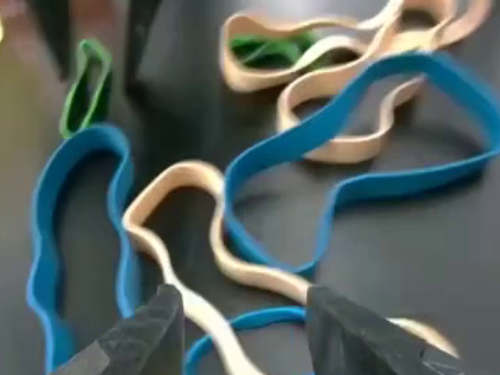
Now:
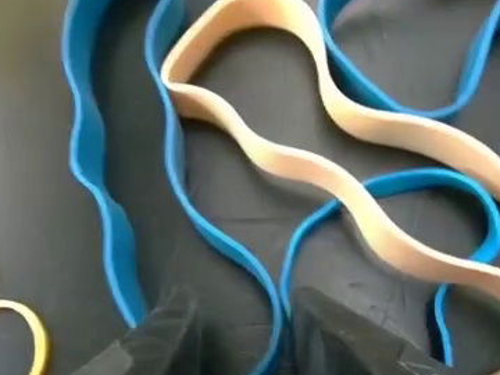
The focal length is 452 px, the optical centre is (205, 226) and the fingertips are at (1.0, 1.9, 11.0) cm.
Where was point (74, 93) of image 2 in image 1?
[36, 237]
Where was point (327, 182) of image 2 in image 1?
[207, 319]
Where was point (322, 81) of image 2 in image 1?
[216, 239]
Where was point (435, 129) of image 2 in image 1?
[291, 280]
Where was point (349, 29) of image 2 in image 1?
[242, 201]
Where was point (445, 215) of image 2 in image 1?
[295, 344]
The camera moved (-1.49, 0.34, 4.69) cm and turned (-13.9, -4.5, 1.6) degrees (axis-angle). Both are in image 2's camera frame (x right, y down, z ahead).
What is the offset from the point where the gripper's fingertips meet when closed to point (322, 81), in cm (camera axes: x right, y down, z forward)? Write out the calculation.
Same point in image 1: (216, 239)
Lens distortion: small
With the camera's turn undone = (216, 239) rotated by (13.9, 4.5, -1.6) degrees = (251, 127)
Shift in x = 251 - 322 = -71 px
Pixels from centre = 251 - 205 = 46 px
Depth = (focal length × move right - pixels from centre × move ahead) / shift = (452 × (-1.49) - 46 × 4.69) / (-71) = (-673.48 - 215.74) / (-71) = -889.22 / (-71) = 12.5 cm
Right of the camera = (x - centre x) × depth / focal length = (322 - 205) × 12.5 / 452 = 3.2 cm
Down from the camera = (y - centre y) × depth / focal length = (81 - 226) × 12.5 / 452 = -4.0 cm
Offset = (right, down, depth) - fingertips = (3.2, -4.0, 12.5) - (1.0, 1.9, 11.0) = (2.2, -5.9, 1.5) cm
Between the fingers? no
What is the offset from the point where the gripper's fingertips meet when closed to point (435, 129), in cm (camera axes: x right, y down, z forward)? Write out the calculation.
Same point in image 1: (291, 280)
Lens distortion: small
With the camera's turn undone = (291, 280) rotated by (13.9, 4.5, -1.6) degrees = (329, 167)
Shift in x = 329 - 435 = -106 px
Pixels from centre = 329 - 205 = 124 px
Depth = (focal length × move right - pixels from centre × move ahead) / shift = (452 × (-1.49) - 124 × 4.69) / (-106) = (-673.48 - 581.56) / (-106) = -1255.04 / (-106) = 11.8 cm
Right of the camera = (x - centre x) × depth / focal length = (435 - 205) × 11.8 / 452 = 6.0 cm
Down from the camera = (y - centre y) × depth / focal length = (129 - 226) × 11.8 / 452 = -2.5 cm
Offset = (right, down, depth) - fingertips = (6.0, -2.5, 11.8) - (1.0, 1.9, 11.0) = (5.0, -4.4, 0.8) cm
Between the fingers? no
